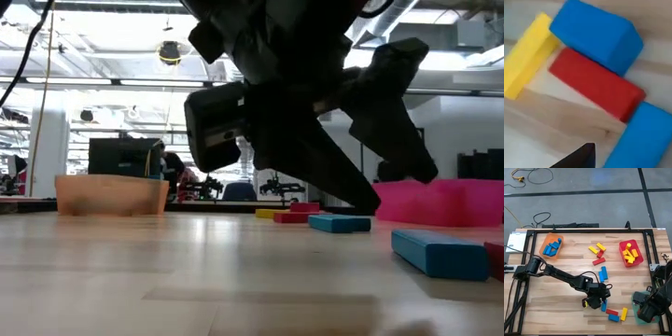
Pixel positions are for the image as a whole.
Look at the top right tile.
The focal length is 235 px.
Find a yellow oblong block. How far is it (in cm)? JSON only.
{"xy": [523, 55], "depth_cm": 19.4}
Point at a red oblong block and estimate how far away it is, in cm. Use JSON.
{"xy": [596, 84], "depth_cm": 15.8}
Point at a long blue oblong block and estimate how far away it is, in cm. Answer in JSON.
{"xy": [634, 162], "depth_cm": 13.3}
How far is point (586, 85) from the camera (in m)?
0.16
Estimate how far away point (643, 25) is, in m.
0.17
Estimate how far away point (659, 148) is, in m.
0.13
